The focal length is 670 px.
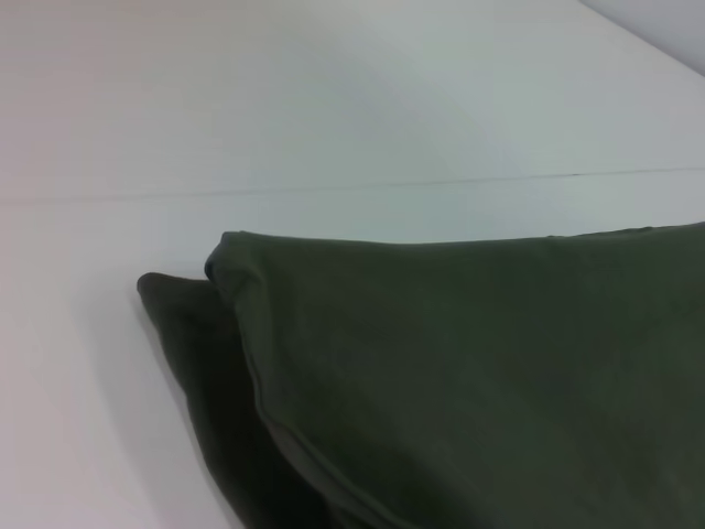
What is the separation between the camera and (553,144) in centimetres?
57.4

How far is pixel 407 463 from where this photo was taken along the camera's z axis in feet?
0.877

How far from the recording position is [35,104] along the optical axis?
411 millimetres

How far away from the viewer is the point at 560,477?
0.286 m

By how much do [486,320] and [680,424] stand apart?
0.343 ft

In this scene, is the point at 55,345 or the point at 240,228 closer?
the point at 55,345

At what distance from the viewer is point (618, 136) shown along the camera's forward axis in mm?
634

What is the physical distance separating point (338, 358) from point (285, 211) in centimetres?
12.1

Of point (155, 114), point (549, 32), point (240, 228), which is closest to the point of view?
point (240, 228)

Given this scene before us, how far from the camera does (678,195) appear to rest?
1.826 ft

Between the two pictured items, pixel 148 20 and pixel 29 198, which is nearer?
pixel 29 198

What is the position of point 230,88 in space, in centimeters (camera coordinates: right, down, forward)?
(-8.5, -13.3, 49.7)

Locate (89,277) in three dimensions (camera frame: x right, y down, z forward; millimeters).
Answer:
(-117, 4, 310)

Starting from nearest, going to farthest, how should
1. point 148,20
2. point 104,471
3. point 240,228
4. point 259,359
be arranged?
point 104,471 < point 259,359 < point 240,228 < point 148,20

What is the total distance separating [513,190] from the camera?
48.8 cm

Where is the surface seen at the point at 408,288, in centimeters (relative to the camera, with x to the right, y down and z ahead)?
(3.3, 1.1, 35.6)

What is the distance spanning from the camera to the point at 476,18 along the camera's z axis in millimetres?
835

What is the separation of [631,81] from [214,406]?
2.327ft

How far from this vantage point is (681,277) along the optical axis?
44.2 cm

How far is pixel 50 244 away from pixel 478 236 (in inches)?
9.72

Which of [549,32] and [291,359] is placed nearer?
[291,359]

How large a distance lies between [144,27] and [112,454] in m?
0.404

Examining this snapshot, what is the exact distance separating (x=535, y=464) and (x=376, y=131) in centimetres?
29.3
